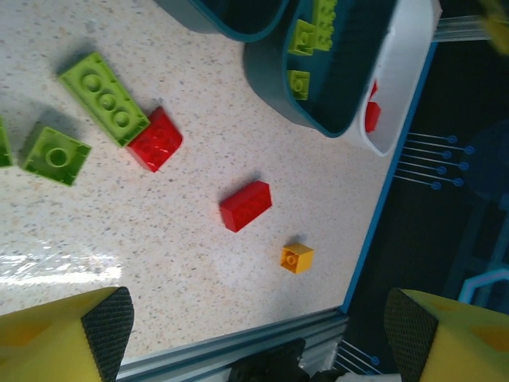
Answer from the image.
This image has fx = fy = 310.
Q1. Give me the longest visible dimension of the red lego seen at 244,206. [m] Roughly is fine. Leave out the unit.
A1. 0.07

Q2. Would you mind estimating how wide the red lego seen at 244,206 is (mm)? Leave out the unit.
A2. 37

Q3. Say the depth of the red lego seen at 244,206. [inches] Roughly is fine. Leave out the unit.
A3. 14

